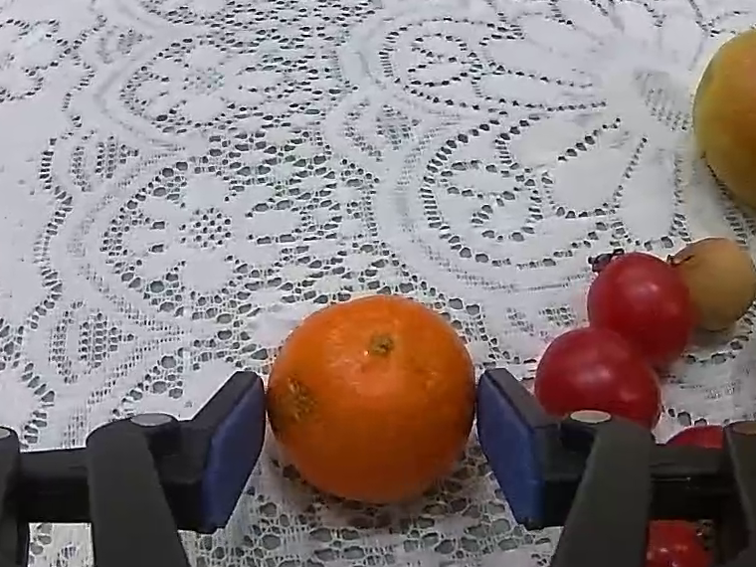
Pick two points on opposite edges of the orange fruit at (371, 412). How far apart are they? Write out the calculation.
Physical size ≈ 4.2 cm
Edge pixels: (371, 296), (371, 501)
Size in the image = 501 − 296 = 205 px
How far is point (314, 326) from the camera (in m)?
0.151
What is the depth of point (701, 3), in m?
0.329
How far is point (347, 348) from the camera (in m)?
0.143
